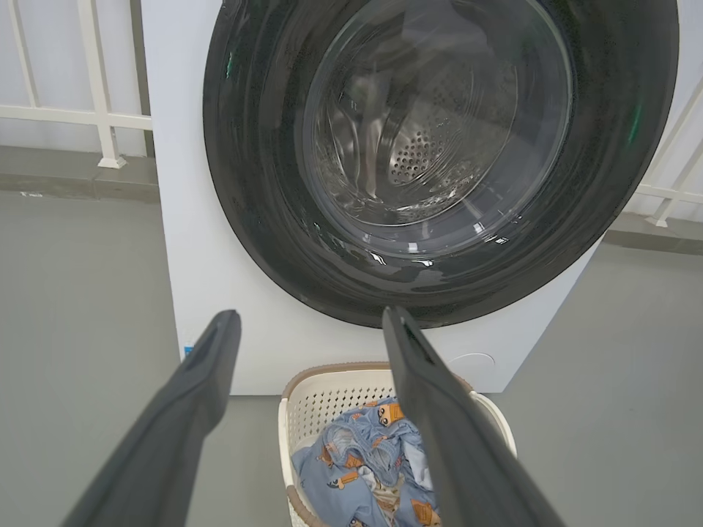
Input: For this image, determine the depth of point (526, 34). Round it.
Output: It's 36 cm away.
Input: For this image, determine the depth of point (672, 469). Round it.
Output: It's 65 cm away.
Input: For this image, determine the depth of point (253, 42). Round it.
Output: It's 29 cm away.
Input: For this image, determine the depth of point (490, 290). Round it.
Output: It's 48 cm away.
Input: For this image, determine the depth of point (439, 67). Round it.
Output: It's 39 cm away.
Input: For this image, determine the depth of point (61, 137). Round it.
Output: It's 108 cm away.
